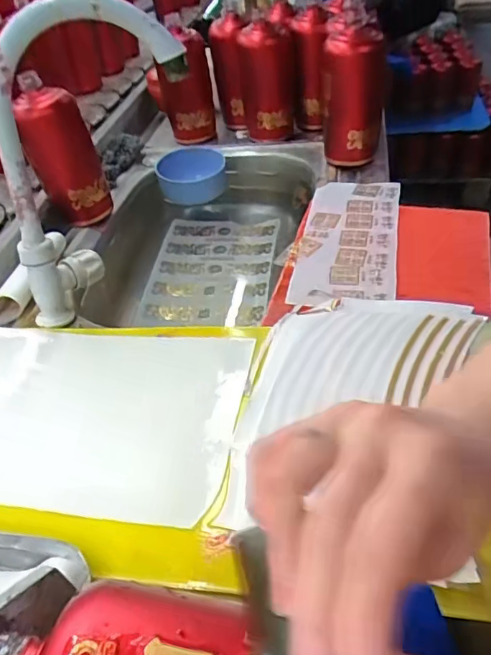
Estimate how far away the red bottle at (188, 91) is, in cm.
80.4
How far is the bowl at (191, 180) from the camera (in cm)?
80.2
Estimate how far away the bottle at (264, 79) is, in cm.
79.0
